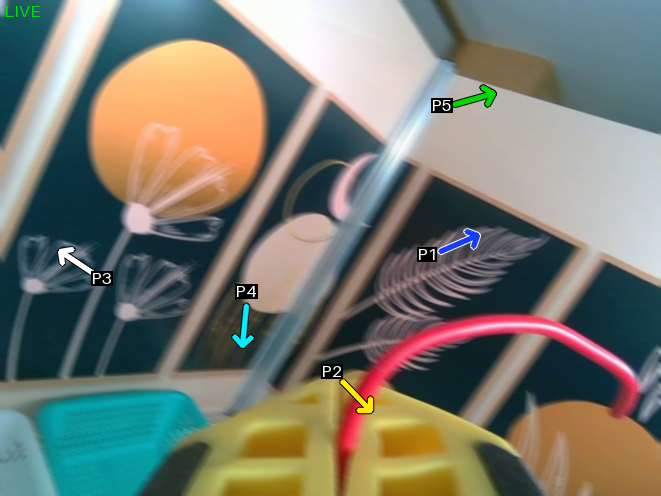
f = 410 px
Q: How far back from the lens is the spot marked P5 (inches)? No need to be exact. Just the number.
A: 32
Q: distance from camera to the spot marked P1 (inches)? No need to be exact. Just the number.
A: 30
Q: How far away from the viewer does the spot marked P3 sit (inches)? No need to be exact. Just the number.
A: 22
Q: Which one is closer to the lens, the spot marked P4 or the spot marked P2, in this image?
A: spot marked P2
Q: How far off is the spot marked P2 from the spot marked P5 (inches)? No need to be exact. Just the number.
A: 34
